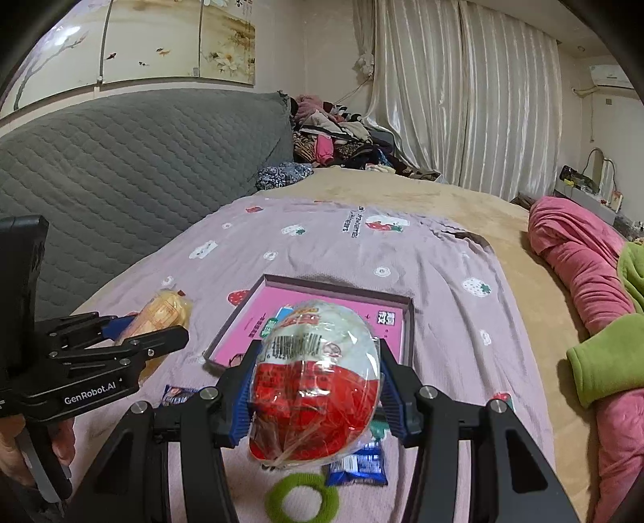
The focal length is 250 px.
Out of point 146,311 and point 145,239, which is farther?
point 145,239

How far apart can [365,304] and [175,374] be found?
0.368m

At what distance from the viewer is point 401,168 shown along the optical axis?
1.929 metres

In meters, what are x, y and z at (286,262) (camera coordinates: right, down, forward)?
(-0.079, -0.045, 0.587)

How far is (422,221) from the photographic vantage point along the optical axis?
0.788 meters

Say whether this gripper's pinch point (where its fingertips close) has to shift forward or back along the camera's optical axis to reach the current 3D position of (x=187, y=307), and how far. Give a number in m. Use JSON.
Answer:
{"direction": "forward", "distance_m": 0.048}

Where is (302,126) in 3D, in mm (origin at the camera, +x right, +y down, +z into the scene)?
(-127, -1194, 1634)

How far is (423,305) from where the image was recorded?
0.451 metres

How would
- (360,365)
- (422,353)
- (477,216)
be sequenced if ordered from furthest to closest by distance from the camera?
(477,216), (422,353), (360,365)

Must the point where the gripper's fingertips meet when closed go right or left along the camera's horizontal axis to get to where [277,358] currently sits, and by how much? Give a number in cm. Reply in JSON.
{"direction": "left", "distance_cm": 1.8}

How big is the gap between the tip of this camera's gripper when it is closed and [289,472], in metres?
0.216

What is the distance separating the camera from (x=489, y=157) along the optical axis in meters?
1.885

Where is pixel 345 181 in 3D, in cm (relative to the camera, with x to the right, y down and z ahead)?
(14.1, -54.7, 127.2)

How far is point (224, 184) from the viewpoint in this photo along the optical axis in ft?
3.337

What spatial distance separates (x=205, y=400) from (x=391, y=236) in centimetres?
68.1

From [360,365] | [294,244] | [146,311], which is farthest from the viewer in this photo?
[294,244]

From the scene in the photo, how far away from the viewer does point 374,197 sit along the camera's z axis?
1.040 m

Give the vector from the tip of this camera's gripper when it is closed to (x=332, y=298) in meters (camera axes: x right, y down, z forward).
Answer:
(0.024, -0.002, 0.360)

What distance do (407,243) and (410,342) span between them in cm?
35.1

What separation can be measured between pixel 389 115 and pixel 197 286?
240.6 cm

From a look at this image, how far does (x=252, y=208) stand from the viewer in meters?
0.882

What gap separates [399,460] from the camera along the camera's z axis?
23.3 cm

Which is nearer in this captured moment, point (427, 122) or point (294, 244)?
point (294, 244)

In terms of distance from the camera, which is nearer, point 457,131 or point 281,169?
point 281,169

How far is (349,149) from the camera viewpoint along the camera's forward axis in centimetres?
168.8

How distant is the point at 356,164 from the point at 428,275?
147.2 cm

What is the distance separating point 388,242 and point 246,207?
556 millimetres
